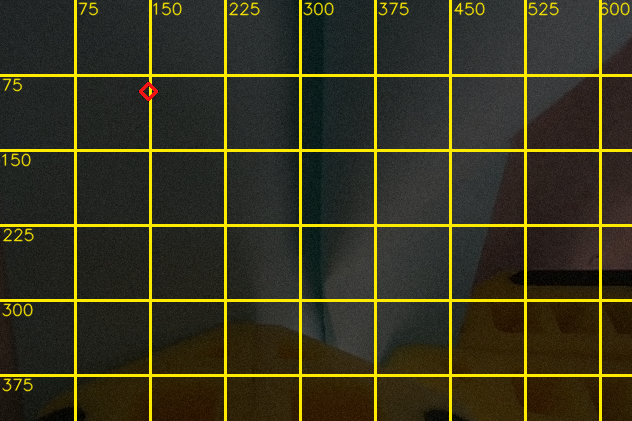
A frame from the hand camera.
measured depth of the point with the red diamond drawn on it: 6.2 cm
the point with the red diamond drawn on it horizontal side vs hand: left
